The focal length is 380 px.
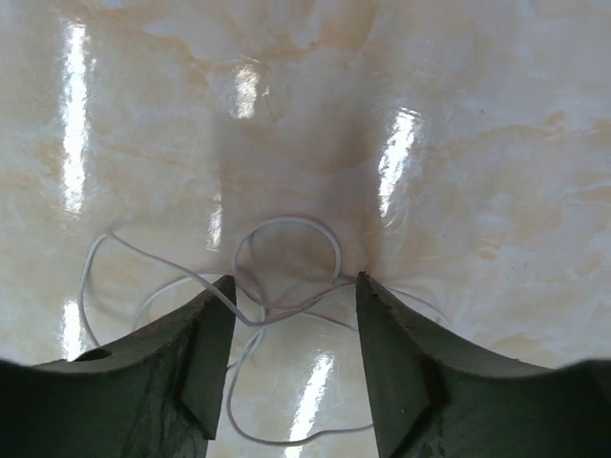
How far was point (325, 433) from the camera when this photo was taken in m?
0.185

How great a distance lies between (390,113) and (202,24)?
67 mm

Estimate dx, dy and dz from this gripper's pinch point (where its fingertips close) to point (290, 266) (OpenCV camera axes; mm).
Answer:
(-2, -6, 0)

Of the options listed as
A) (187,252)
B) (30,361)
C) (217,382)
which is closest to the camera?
(217,382)

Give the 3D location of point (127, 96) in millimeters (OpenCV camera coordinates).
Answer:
(-60, -46, 125)

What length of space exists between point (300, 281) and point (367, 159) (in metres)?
0.055

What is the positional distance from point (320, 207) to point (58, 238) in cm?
10.3

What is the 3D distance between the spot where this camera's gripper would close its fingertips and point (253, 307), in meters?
0.023

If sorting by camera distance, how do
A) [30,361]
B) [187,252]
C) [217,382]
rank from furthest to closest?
[30,361], [187,252], [217,382]

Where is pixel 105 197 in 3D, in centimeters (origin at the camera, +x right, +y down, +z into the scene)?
(-7.5, -1.3, 13.9)

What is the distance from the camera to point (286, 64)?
122 millimetres

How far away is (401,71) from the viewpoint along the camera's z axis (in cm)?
12.2

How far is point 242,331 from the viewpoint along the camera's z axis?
0.530 feet

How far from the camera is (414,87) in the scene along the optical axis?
0.124 metres

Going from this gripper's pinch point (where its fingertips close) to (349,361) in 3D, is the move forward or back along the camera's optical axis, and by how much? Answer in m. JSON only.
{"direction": "forward", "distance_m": 0.018}

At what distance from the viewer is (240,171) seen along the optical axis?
135 millimetres

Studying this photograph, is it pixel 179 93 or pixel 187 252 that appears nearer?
pixel 179 93

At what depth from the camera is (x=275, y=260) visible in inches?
5.85

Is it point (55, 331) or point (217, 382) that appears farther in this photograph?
point (55, 331)

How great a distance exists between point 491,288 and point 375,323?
6.7cm

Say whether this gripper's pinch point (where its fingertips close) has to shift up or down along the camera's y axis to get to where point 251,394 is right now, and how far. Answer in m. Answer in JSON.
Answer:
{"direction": "down", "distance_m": 0.056}

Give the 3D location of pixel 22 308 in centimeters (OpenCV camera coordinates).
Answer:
(-12.1, 3.3, 15.8)

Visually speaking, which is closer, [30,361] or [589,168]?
[589,168]

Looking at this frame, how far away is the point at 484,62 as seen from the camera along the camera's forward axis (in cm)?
12.1

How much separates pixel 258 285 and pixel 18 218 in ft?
0.313

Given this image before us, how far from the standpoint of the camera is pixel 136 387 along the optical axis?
0.059 meters

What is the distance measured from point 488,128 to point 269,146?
0.076 metres
